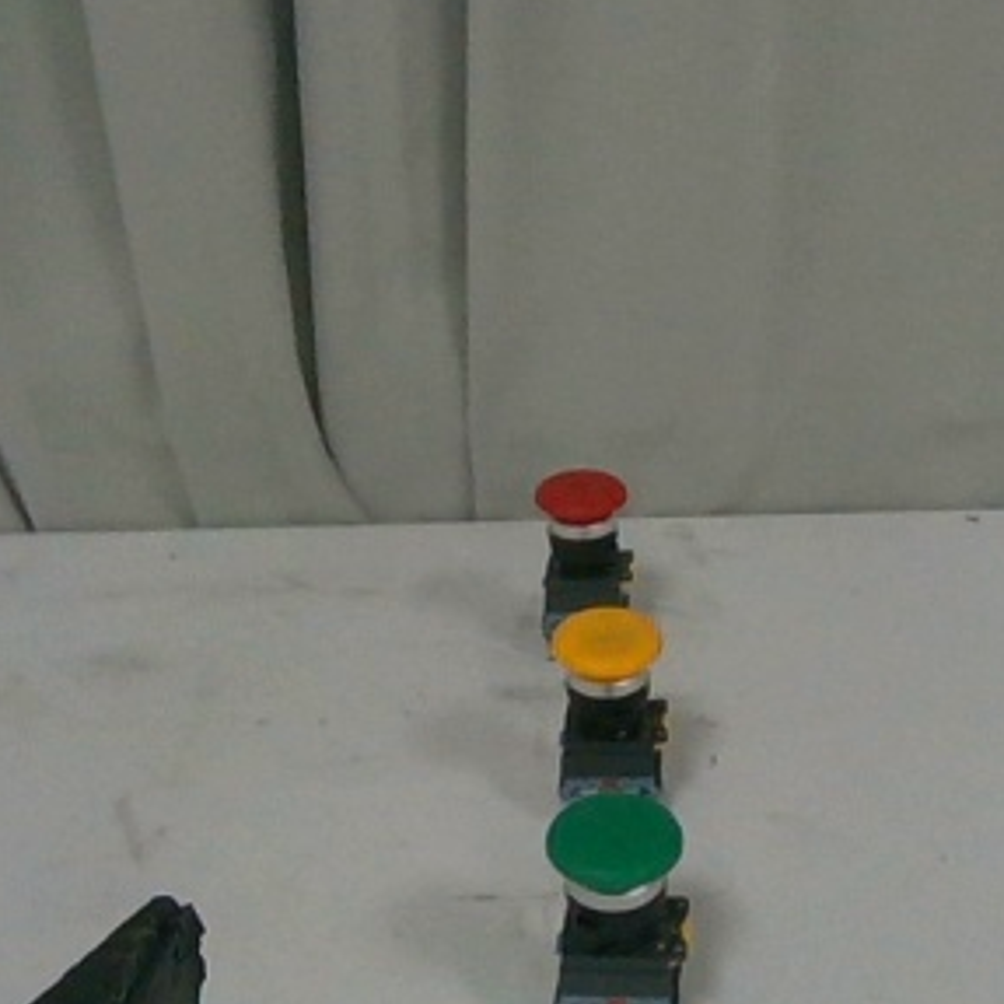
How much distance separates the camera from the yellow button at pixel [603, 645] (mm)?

Its depth is about 473 millimeters.

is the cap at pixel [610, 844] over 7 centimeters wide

Nope

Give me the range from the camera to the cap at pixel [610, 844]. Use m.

Estimated at 0.387 meters.

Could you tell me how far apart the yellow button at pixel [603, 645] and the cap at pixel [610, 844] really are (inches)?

The distance is about 3.9 inches.

